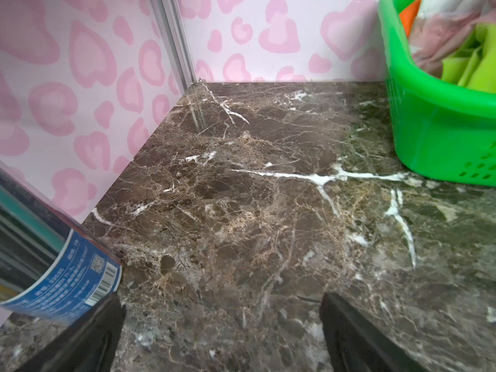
**Question:** Before approaching the basket near <447, 127>, how far must I move horizontally and vertically to be lined up? Give it in centimetres. Tell me briefly.
**Answer:** Approximately 17.3 centimetres to the right and 5.2 centimetres up.

**Question:** Is the gripper going to be short of the blue-capped pencil tube near <26, 257> even after moving 7 centimetres in the direction it points?
**Answer:** no

**Question:** Determine if the blue-capped pencil tube near <26, 257> is positioned left of the end effector.
**Answer:** yes

**Question:** How far away along the pointing direction is the basket near <447, 127> from the gripper fingertips? Give it in centimetres. Tell me briefly.
**Answer:** Approximately 10.0 centimetres.

